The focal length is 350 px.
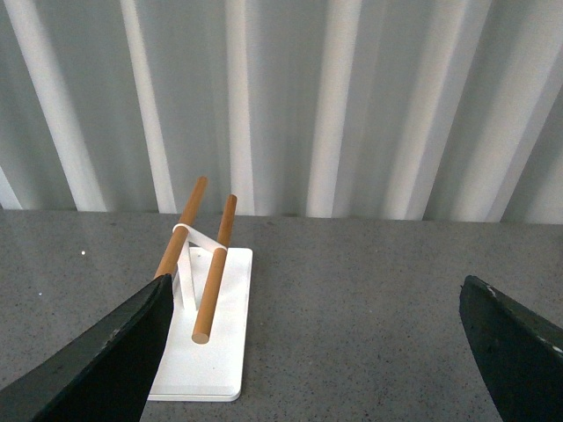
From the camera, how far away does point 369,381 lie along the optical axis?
386mm

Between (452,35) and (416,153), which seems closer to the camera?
(452,35)

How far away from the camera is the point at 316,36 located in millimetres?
529

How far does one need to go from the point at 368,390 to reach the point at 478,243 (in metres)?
0.394

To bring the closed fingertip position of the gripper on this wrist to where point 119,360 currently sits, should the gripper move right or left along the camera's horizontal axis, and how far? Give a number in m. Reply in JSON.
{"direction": "left", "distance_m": 0.042}

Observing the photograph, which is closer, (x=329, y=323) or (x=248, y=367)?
(x=248, y=367)

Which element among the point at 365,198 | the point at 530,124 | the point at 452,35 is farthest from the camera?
the point at 365,198

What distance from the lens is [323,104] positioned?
57.4 cm

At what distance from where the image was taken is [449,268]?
1.849ft

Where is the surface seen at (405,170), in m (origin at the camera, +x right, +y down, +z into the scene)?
(0.228, -0.084, 0.640)

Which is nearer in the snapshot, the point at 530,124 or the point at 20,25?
the point at 20,25

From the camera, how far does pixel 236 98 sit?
561 millimetres

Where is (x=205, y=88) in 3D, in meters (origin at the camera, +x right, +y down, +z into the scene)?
(-0.127, -0.215, 0.589)

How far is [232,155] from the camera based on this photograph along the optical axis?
630 millimetres

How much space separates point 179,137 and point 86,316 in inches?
12.57

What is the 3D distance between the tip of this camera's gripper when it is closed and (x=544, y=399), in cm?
5.7

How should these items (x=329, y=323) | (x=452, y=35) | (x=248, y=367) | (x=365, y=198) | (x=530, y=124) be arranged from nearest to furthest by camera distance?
(x=248, y=367) < (x=329, y=323) < (x=452, y=35) < (x=530, y=124) < (x=365, y=198)

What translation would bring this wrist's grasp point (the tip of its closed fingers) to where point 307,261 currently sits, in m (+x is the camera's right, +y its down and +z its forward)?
(0.034, 0.052, 0.469)

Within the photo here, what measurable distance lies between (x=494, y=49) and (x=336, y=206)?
35.7cm

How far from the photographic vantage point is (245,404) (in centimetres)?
35.9

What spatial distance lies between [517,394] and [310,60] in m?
0.553

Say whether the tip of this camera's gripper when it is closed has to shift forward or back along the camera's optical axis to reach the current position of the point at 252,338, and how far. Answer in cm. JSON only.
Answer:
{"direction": "forward", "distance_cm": 33.1}

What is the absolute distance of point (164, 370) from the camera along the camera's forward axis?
39.0 cm

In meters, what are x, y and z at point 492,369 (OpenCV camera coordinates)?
(0.052, 0.038, 0.086)

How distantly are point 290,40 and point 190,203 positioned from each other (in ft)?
0.986

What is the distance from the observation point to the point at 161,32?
508 millimetres

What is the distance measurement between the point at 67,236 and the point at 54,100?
0.745 feet
